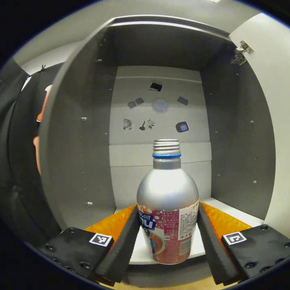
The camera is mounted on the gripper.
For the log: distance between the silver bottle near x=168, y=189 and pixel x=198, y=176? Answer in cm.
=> around 36.5 centimeters
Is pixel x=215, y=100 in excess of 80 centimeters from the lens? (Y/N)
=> N
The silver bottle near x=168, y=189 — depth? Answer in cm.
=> around 9.4 centimeters
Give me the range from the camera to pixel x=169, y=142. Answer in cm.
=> around 10.6 centimeters
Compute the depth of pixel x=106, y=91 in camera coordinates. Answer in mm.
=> around 354 millimeters
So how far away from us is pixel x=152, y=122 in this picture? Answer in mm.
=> around 432 millimeters
